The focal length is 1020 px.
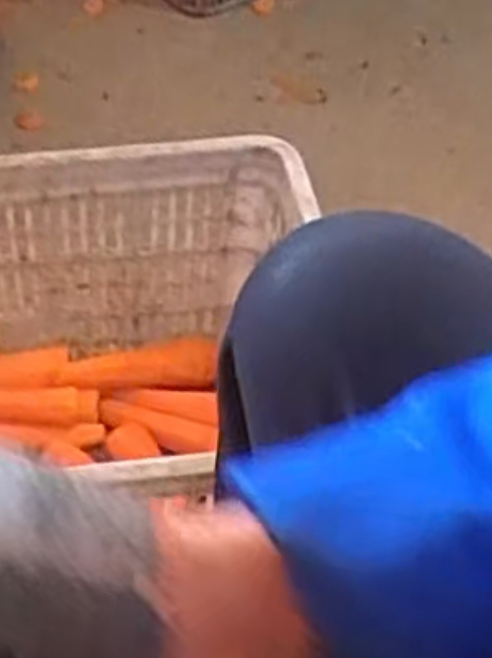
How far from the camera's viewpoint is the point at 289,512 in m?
0.306

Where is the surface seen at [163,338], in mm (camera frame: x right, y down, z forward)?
(-88, 12, 1095)

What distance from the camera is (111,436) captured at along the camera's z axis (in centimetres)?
101.0

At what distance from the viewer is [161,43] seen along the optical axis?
160.8 cm

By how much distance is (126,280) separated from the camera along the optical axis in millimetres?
1036

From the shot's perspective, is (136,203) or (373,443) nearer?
(373,443)

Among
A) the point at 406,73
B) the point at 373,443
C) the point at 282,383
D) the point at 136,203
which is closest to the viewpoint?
the point at 373,443

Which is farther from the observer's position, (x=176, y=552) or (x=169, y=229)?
(x=169, y=229)

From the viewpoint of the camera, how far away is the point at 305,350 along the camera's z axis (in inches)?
17.43

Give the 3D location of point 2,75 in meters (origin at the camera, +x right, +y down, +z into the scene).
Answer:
(-0.345, -0.351, 1.494)

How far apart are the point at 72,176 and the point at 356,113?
654 mm

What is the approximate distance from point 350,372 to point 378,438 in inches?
4.48

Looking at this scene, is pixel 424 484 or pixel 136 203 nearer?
pixel 424 484

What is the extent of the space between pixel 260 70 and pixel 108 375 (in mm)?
682

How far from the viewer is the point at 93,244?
3.249ft

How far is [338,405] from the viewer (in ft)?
1.497

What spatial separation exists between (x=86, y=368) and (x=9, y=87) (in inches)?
25.56

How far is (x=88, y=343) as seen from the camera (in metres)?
1.084

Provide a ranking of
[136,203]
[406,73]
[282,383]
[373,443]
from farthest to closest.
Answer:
[406,73] → [136,203] → [282,383] → [373,443]

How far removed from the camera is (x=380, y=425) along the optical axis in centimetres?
34.1

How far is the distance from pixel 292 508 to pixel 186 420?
0.708m

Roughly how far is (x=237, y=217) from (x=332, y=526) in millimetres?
711

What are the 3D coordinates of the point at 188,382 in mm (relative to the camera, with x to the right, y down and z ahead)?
(-59, 54, 1047)
